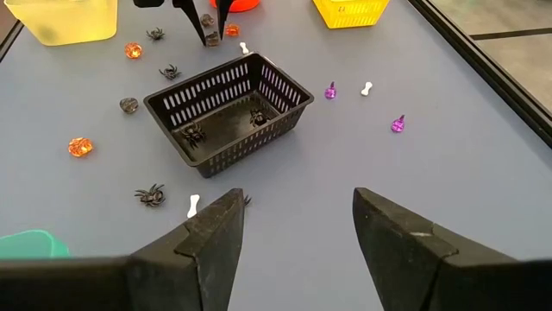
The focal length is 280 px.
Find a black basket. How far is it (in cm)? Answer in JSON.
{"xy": [244, 87], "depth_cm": 37.4}
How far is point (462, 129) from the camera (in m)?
0.364
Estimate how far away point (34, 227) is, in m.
0.269
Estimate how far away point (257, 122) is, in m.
0.356
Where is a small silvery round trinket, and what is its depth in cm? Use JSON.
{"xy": [129, 103], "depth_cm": 35.9}
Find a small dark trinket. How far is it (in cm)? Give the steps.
Position in the image: (152, 198)
Edge pixels: (140, 197), (163, 194)
Size in pixels = sqrt((163 - 140)**2 + (197 - 194)**2) = 23 px
Physical size ~ 2.4 cm
Distance from the camera = focal length * physical size / size in pixels = 280 * 2.4 / 23 = 29.2 cm
